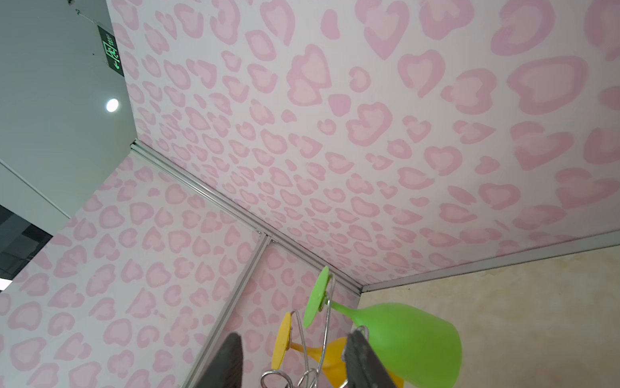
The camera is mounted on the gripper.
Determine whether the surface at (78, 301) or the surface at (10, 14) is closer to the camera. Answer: surface at (78, 301)
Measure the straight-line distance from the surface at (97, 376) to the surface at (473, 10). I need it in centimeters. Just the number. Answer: 105.6
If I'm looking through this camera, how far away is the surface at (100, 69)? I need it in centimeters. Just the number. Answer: 190.3
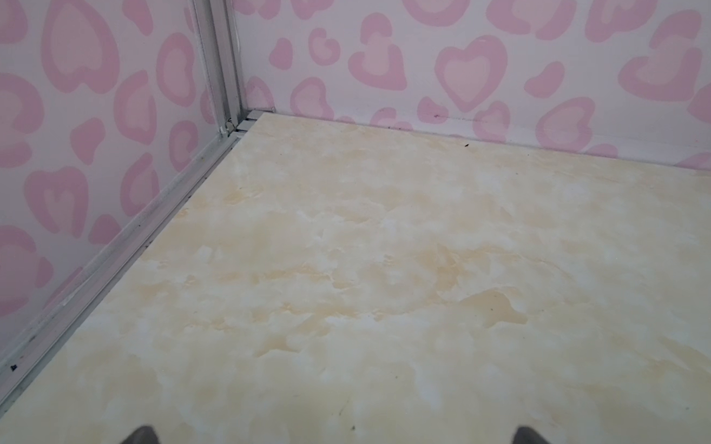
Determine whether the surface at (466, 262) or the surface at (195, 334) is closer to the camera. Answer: surface at (195, 334)
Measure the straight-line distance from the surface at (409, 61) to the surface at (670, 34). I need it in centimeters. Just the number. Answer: 23.9
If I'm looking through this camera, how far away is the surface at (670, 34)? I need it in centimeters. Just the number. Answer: 36.8
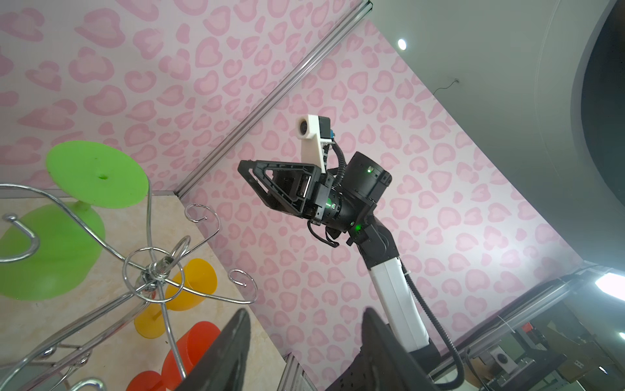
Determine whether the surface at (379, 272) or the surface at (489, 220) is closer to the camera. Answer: surface at (379, 272)
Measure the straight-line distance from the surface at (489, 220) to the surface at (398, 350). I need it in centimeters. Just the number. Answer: 86.4
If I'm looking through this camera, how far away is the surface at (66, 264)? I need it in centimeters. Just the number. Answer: 23.2
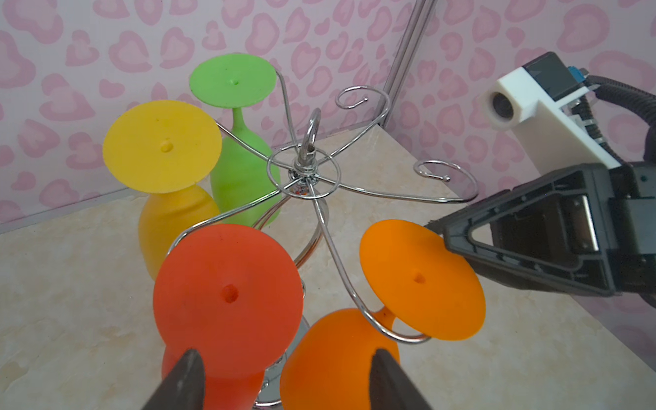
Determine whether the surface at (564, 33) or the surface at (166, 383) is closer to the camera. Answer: surface at (166, 383)
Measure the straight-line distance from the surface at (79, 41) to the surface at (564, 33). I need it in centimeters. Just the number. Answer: 79.6
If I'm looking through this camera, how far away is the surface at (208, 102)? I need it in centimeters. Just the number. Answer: 25.6
